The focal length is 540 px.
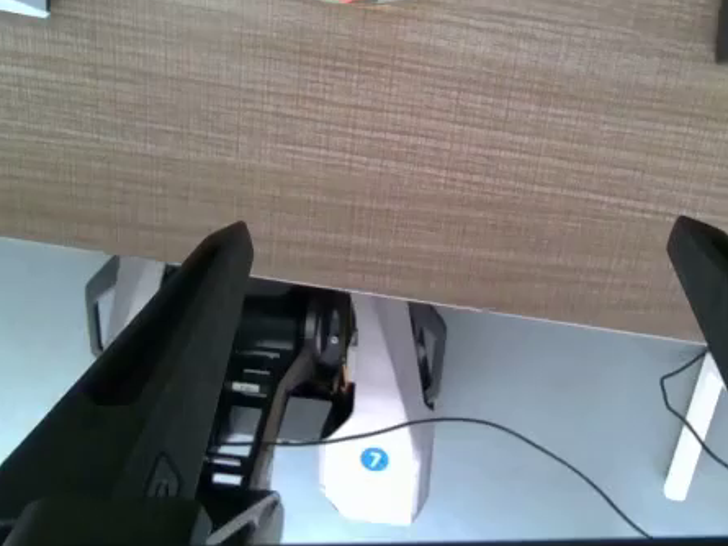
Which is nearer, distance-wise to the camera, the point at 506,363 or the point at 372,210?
the point at 372,210

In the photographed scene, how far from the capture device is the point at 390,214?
25.2cm

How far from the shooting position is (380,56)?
23.2 cm

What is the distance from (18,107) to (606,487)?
122.5 cm

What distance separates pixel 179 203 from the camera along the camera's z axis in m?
0.267

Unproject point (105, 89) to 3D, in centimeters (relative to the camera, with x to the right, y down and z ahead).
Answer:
(-11.8, -8.5, 25.6)

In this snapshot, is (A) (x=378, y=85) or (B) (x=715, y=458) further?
(B) (x=715, y=458)

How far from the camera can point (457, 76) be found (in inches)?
9.01

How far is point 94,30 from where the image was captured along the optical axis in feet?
0.818

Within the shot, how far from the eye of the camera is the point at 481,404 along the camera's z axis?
110.6cm

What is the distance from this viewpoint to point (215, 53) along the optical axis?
0.799 feet

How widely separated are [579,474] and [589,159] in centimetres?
107.5

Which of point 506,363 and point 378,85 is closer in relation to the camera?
point 378,85

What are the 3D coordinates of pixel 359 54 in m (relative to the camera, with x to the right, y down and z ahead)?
(-0.002, -0.096, 0.233)

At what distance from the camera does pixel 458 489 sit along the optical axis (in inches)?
45.87

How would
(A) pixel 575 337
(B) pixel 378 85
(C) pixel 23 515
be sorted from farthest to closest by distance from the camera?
(A) pixel 575 337
(B) pixel 378 85
(C) pixel 23 515

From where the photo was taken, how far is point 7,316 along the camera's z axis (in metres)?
1.176

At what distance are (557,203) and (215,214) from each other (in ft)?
0.532

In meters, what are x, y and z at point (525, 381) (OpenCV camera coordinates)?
(0.335, 0.224, 1.075)

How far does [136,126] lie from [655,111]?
23.5 cm

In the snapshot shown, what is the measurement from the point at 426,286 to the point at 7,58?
0.724 ft

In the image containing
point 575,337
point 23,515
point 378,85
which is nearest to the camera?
point 23,515

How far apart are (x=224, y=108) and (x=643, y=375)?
1049mm
